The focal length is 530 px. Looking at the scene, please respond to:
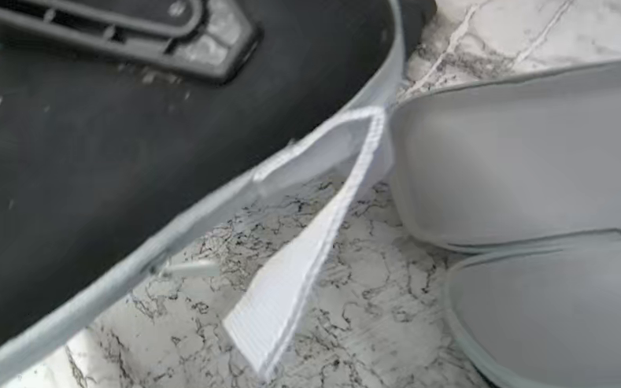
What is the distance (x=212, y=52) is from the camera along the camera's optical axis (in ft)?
0.383

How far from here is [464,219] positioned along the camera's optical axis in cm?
33.3

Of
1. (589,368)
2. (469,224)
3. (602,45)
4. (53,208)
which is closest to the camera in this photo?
(53,208)

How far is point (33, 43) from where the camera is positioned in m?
0.126

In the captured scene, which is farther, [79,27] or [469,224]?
[469,224]

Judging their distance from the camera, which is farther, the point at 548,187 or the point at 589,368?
the point at 548,187

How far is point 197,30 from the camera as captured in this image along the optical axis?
0.383 ft

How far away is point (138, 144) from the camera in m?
0.115

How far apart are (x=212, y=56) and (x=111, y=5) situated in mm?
33

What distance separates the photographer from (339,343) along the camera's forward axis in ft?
0.921

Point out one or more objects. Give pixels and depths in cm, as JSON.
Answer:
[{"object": "open sleeve", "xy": [560, 152], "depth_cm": 36.3}, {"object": "black sleeve", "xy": [37, 190], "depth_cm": 11.4}]

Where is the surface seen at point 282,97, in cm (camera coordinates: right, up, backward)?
(-0.7, 2.0, -11.5)

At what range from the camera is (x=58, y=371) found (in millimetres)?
261

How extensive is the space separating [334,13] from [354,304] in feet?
0.651

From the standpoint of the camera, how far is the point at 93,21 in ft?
0.404

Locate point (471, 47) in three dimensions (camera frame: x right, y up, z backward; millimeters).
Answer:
(123, 112, -452)

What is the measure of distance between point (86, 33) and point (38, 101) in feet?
0.067

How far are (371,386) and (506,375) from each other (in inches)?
2.24
